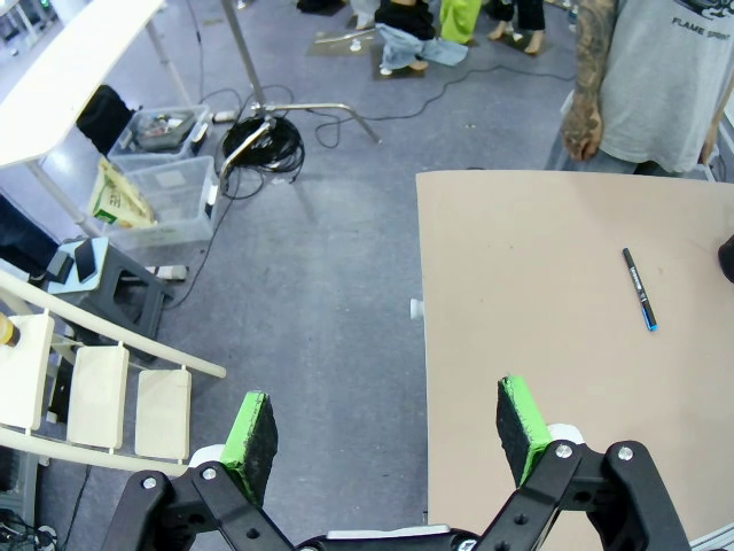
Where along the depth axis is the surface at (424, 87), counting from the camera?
2.0 m

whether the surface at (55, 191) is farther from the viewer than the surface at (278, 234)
no

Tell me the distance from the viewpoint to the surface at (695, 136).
0.6 m

